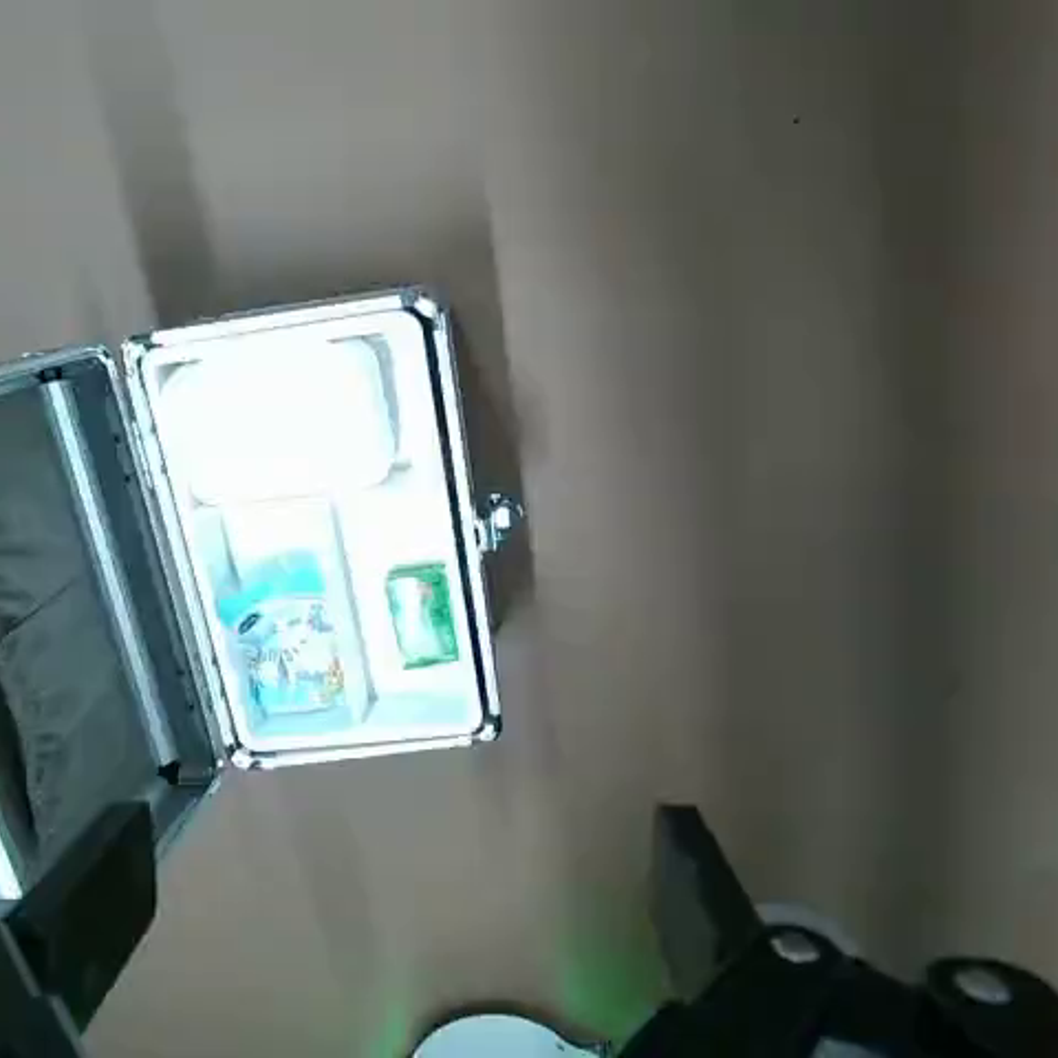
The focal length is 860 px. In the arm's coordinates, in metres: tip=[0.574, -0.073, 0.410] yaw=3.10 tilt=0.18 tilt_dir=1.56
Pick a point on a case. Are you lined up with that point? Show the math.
Case: at (133, 571)
Spot straight below the gripper: (443, 457)
Error right in the picture ≈ -0.168 m
Error up in the picture ≈ -0.060 m
Picture right, in the arm's axes = (cos(yaw), sin(yaw)) = (cos(3.10), sin(3.10)) = (-0.999, 0.042)
Picture up, in the arm's axes = (-sin(yaw), cos(yaw)) = (-0.042, -0.999)
Move = error right × picture right + error up × picture up = -0.168 × (-0.999, 0.042) + (-0.060) × (-0.042, -0.999) = (0.170, 0.053) m
Target = tip + move = (0.574, -0.073) + (0.170, 0.053) = (0.744, -0.020) m
Length of the move = √(0.170² + 0.053²) = 0.178 m
Lined up (within 0.02 m)? 0.178 ≥ 0.02, so no
